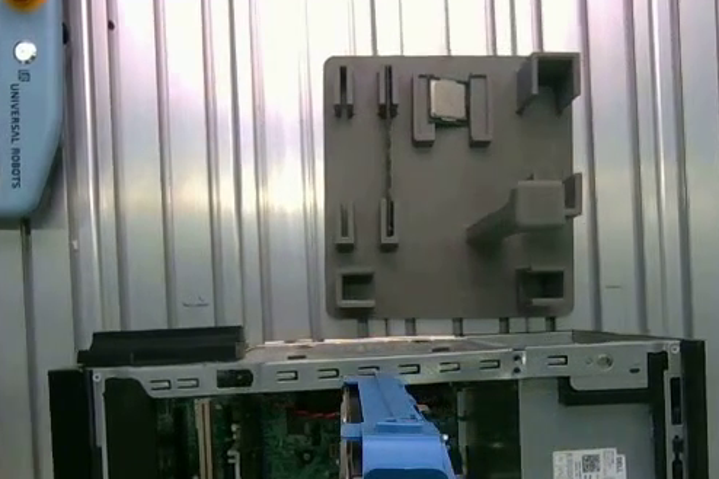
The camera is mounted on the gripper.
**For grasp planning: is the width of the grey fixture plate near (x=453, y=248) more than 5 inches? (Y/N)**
Y

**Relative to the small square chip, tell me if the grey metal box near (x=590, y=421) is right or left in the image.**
Right

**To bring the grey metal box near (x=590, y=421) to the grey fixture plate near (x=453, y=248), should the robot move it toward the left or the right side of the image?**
Left

